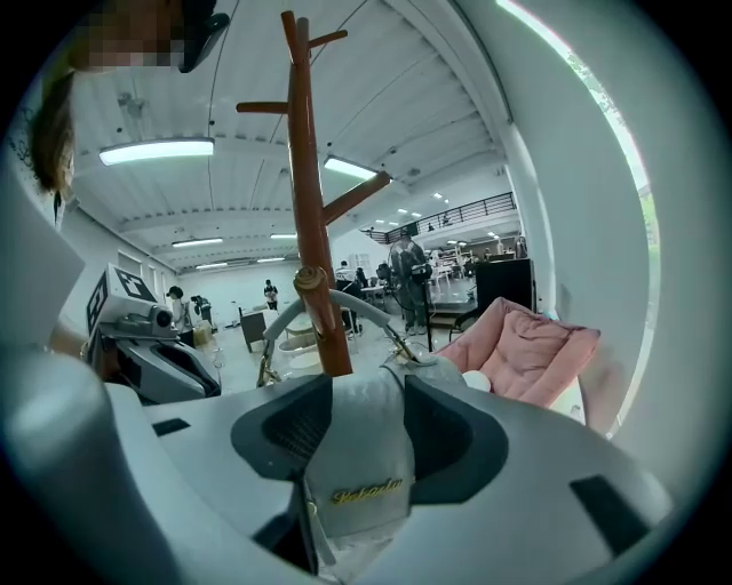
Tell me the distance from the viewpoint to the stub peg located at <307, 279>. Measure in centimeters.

Around 9.6 centimeters

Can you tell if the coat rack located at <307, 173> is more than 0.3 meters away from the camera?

No

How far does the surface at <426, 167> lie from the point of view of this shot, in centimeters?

Around 255.9 centimeters

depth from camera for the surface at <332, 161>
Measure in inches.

Around 67.5 inches

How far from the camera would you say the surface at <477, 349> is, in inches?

Around 29.9 inches

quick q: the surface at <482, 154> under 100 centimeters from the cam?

No

